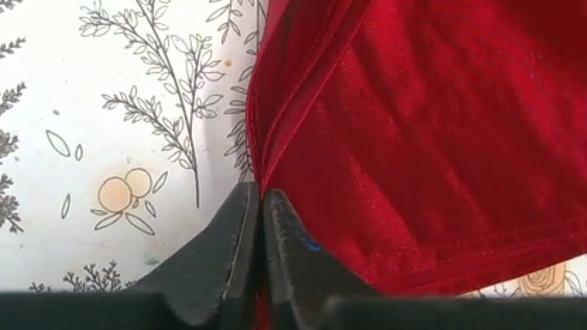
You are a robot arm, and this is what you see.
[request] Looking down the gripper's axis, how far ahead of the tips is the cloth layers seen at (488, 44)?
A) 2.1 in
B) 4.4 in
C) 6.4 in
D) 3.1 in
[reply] D)
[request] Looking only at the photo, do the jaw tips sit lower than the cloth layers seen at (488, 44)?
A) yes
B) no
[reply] A)
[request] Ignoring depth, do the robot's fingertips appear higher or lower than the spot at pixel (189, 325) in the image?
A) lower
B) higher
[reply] B)
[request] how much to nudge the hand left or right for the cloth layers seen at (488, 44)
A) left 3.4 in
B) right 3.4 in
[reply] B)
